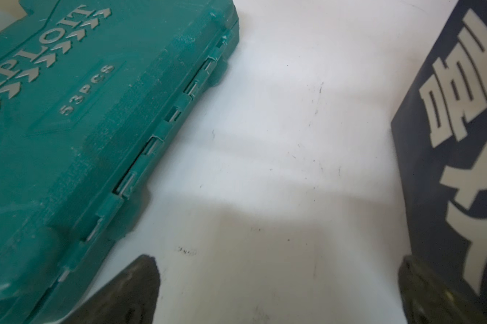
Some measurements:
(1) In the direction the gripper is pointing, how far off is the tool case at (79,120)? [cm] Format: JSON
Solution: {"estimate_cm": 5.8}
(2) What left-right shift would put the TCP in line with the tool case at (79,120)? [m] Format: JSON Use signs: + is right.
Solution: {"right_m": -0.107}
